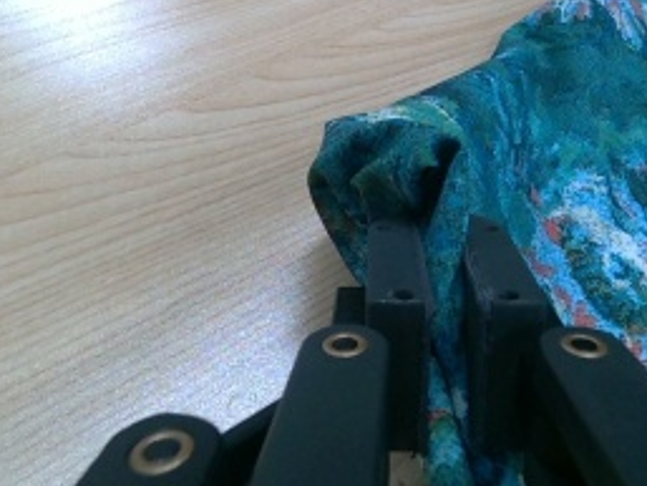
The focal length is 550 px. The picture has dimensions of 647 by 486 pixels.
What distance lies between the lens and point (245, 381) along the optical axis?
0.449ft

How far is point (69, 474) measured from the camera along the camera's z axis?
0.125 meters

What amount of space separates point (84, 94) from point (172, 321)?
0.282ft

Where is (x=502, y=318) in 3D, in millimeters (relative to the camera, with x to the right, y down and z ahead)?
(26, 11, 78)

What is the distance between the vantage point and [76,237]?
0.507ft

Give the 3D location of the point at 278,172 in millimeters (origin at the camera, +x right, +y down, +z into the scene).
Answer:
(-13, -22, 171)

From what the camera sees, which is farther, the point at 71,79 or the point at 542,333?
the point at 71,79

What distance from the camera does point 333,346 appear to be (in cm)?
7.5

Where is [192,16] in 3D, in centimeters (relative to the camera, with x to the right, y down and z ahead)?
(-4.8, -8.4, 20.6)

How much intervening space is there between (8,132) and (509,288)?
0.156 meters

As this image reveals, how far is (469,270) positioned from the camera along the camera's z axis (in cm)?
9.0

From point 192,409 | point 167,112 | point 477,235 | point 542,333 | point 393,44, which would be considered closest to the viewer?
point 542,333

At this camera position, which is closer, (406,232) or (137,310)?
(406,232)

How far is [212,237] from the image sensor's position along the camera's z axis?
15.7cm

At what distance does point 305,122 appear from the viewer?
0.182m

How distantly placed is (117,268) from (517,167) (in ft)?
0.389

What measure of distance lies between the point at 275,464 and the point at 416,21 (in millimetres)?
200

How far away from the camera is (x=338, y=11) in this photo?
21.4 cm

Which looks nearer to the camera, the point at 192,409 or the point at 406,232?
the point at 406,232

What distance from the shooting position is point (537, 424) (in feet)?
0.245

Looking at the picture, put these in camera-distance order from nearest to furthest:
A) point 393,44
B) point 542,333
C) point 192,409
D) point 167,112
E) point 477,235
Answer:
point 542,333 < point 477,235 < point 192,409 < point 167,112 < point 393,44

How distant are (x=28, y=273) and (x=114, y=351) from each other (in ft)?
0.106

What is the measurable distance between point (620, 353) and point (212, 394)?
0.313 feet
